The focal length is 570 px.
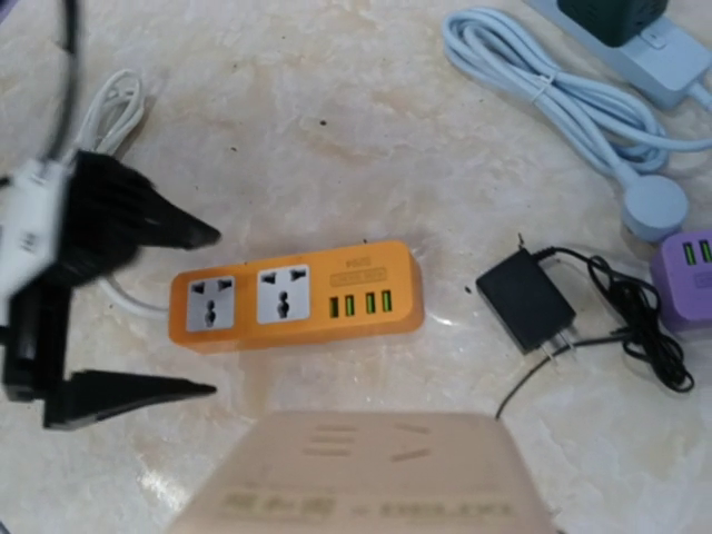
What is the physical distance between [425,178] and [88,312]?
0.892 feet

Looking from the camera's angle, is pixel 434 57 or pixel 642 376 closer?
pixel 642 376

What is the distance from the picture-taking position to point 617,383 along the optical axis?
29.9cm

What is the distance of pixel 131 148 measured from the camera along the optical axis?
45.4 cm

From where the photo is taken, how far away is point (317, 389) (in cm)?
34.6

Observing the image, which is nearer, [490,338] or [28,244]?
[28,244]

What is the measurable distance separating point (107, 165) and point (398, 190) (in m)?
0.219

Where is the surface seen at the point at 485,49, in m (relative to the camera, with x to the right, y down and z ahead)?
(0.088, -0.143, 0.353)

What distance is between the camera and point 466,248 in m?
0.348

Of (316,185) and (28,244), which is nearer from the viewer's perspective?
(28,244)

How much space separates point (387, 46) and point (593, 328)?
0.831 ft

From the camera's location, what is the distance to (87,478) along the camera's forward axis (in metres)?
0.370

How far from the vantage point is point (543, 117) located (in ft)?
1.183

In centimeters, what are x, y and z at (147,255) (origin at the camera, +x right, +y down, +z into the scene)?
(-15.3, -0.9, 41.5)

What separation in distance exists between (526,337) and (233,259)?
20.5cm

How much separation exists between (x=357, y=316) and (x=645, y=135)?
19.9cm

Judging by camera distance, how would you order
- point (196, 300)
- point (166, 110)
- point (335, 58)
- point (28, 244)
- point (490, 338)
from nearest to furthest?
point (28, 244) → point (490, 338) → point (196, 300) → point (335, 58) → point (166, 110)

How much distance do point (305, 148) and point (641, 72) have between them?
234 mm

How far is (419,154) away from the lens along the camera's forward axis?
377 mm

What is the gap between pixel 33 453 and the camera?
0.389 meters

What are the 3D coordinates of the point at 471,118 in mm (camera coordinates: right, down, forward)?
(82, -101, 375)

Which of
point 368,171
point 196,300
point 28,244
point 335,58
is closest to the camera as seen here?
point 28,244

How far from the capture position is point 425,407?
0.325 meters
